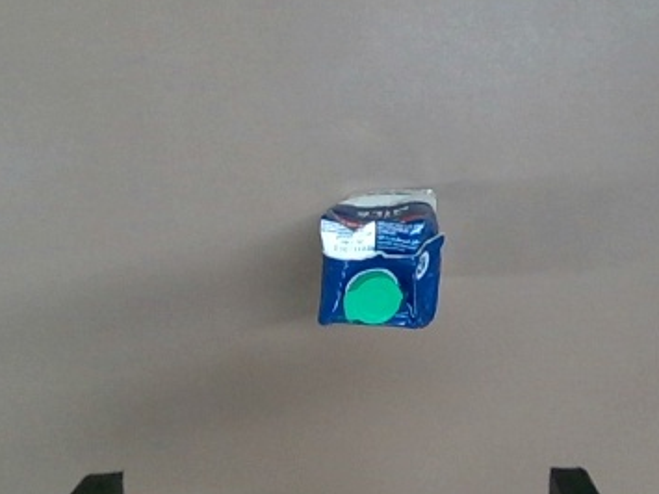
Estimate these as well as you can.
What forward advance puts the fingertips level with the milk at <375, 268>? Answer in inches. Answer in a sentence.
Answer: Looking down the gripper's axis, the fingertips are behind the milk at <375, 268> by 10.3 in.
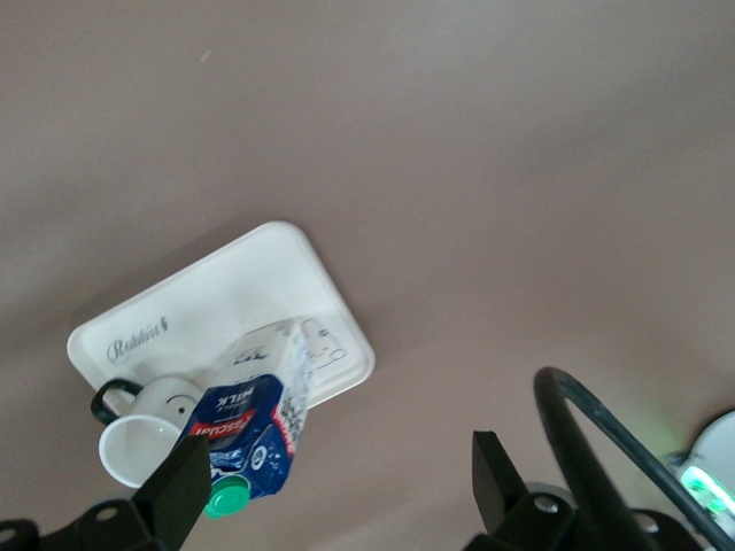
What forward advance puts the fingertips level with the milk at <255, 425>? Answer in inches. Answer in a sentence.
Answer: Looking down the gripper's axis, the fingertips are behind the milk at <255, 425> by 6.0 in.
